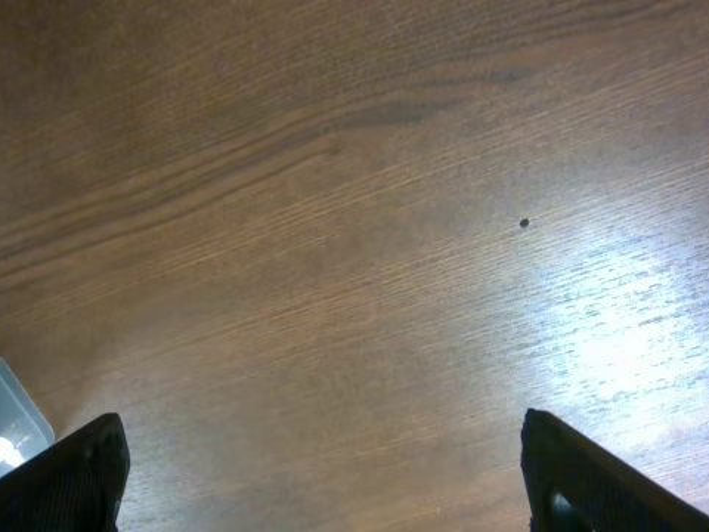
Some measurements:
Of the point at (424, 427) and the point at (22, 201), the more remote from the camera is the point at (424, 427).
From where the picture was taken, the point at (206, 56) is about 230 mm away.
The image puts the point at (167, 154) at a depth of 243 mm.
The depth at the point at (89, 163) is 243 mm.
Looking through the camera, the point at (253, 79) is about 234 mm away.
